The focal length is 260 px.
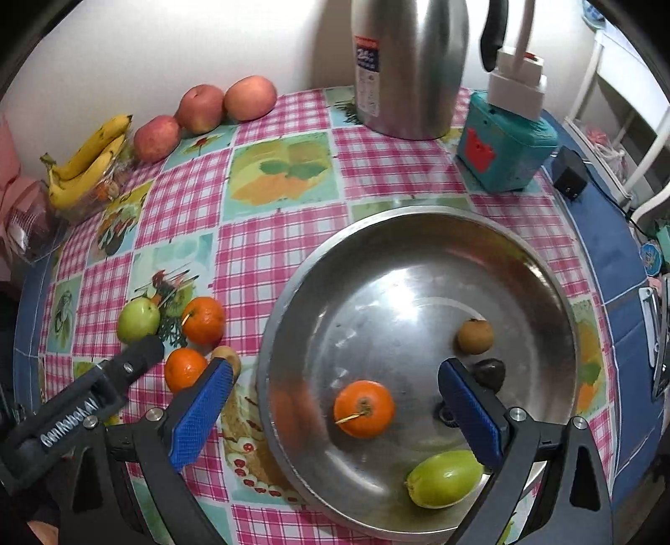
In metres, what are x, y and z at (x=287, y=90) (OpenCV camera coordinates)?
(-0.073, -0.311, 0.312)

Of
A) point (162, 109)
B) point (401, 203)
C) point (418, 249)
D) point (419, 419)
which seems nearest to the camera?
point (419, 419)

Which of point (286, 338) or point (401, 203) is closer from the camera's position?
point (286, 338)

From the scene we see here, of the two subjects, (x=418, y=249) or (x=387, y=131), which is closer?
(x=418, y=249)

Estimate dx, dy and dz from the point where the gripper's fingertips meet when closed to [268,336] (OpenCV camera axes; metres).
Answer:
(-0.042, -0.007, 0.024)

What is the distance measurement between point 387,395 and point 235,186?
242 millimetres

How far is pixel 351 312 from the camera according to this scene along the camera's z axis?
187mm

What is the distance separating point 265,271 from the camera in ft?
0.677

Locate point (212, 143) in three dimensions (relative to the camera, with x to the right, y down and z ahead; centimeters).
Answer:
(-16.7, -20.0, 28.5)

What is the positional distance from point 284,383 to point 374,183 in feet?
0.623

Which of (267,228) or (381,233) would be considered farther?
(267,228)

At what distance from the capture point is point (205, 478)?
0.485ft

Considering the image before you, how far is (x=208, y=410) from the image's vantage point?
0.083 metres

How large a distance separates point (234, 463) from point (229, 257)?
0.175m

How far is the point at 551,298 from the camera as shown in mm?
147

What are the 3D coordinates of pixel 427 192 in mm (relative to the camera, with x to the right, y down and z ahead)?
(89, -91, 221)

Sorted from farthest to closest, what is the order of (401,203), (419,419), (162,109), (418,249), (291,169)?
(162,109)
(291,169)
(401,203)
(418,249)
(419,419)

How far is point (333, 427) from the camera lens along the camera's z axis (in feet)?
0.521

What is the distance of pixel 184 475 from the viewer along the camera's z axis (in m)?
0.148

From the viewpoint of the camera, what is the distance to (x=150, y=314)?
17.7 centimetres

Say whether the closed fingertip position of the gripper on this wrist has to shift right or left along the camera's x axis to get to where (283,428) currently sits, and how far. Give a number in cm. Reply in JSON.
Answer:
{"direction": "left", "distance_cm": 3.2}

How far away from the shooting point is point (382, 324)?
183mm

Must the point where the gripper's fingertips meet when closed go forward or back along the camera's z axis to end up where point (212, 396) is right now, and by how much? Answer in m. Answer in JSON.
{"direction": "back", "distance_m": 0.040}

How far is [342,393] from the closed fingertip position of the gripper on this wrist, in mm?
35

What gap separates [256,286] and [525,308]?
22.2 cm

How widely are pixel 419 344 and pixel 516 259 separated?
0.103 metres

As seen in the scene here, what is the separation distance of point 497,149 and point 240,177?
0.849 feet
